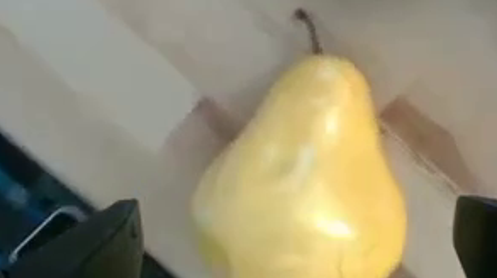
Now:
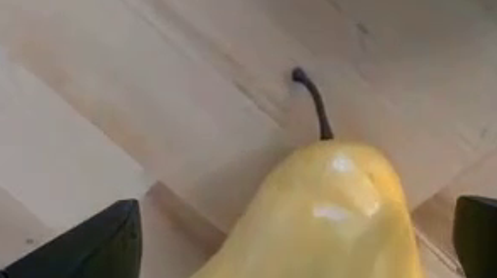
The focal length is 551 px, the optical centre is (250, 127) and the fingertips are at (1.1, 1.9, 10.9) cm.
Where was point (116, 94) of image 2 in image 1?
[178, 34]
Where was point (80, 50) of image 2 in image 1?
[155, 3]
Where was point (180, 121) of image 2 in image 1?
[220, 51]
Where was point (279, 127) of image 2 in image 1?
[286, 52]
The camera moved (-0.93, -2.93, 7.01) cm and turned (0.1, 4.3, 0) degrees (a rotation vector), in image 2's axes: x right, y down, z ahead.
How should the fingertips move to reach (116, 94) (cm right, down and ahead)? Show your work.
In image 1: (178, 34)
Lens distortion: small
Corrected for the turn = (178, 34) rotated by (-0.1, -4.3, 0) degrees = (135, 34)
Shift in y = 34 - 94 = -60 px
Pixels from centre = 34 - 127 = -93 px
Depth = (focal length * move down - pixels from centre * move ahead) / shift = (551 * (-2.93) - (-93) * 7.01) / (-60) = (-1614.43 - (-651.93)) / (-60) = -962.5 / (-60) = 16.0 cm
Right of the camera = (x - centre x) * depth / focal length = (116 - 250) * 16.0 / 551 = -3.9 cm
Down from the camera = (y - centre y) * depth / focal length = (94 - 127) * 16.0 / 551 = -1.0 cm
From the fingertips = (right, down, depth) - fingertips = (-3.9, -1.0, 16.0) - (1.1, 1.9, 10.9) = (-5.0, -2.9, 5.1) cm
Between the fingers? no
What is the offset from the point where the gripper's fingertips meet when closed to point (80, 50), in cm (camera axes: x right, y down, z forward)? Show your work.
In image 1: (155, 3)
Lens distortion: small
Corrected for the turn = (155, 3) rotated by (-0.1, -4.3, 0) degrees = (112, 2)
Shift in y = 2 - 50 = -48 px
Pixels from centre = 2 - 127 = -125 px
Depth = (focal length * move down - pixels from centre * move ahead) / shift = (551 * (-2.93) - (-125) * 7.01) / (-48) = (-1614.43 - (-876.25)) / (-48) = -738.18 / (-48) = 15.4 cm
Right of the camera = (x - centre x) * depth / focal length = (80 - 250) * 15.4 / 551 = -4.8 cm
Down from the camera = (y - centre y) * depth / focal length = (50 - 127) * 15.4 / 551 = -2.2 cm
From the fingertips = (right, down, depth) - fingertips = (-4.8, -2.2, 15.4) - (1.1, 1.9, 10.9) = (-5.9, -4.1, 4.5) cm
Between the fingers? no
